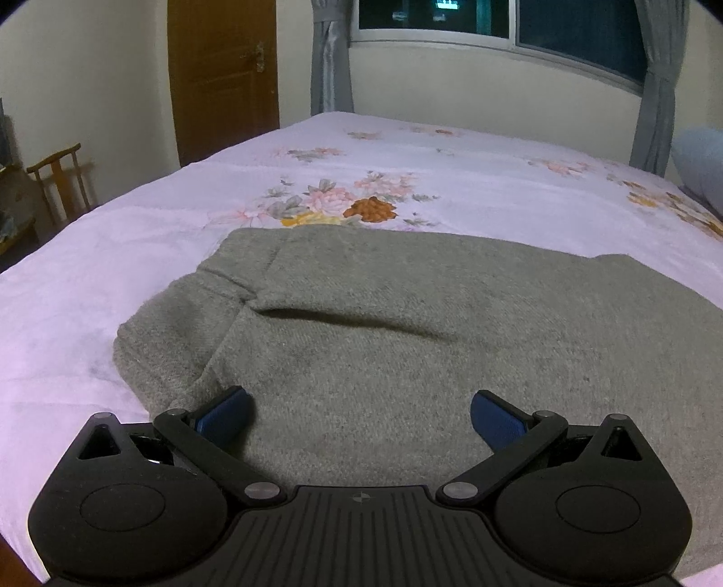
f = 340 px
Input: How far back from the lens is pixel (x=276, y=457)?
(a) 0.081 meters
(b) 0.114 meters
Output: (b)
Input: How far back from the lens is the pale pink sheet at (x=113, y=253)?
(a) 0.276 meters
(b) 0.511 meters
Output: (a)
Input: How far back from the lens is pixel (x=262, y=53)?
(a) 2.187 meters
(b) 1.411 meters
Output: (b)
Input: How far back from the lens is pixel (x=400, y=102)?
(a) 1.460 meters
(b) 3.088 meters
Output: (a)
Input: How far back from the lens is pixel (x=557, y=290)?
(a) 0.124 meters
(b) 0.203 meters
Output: (b)
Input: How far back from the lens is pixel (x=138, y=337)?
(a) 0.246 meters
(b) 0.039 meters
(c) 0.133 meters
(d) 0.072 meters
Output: (c)
